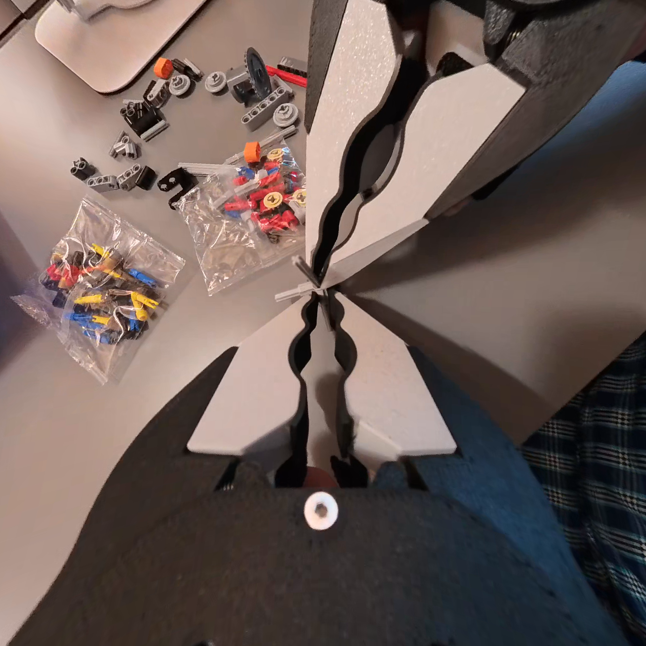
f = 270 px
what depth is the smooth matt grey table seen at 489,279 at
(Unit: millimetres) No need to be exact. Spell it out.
One hundred fifty millimetres.
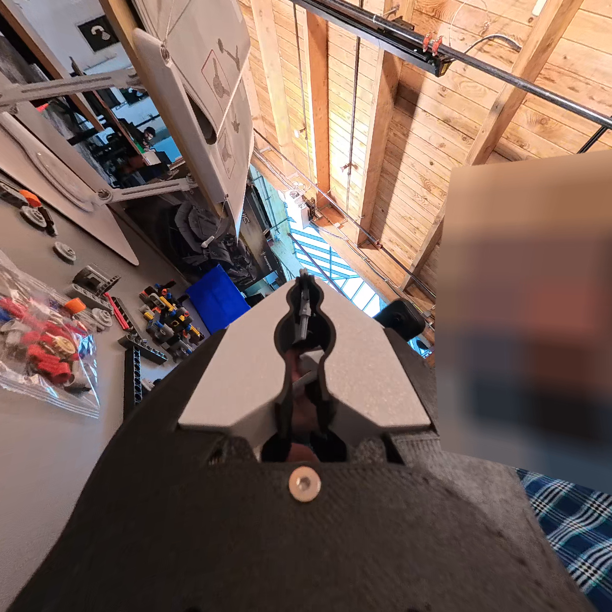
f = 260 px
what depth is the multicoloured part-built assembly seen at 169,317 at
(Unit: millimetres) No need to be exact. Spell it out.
Three hundred thirty-one millimetres.
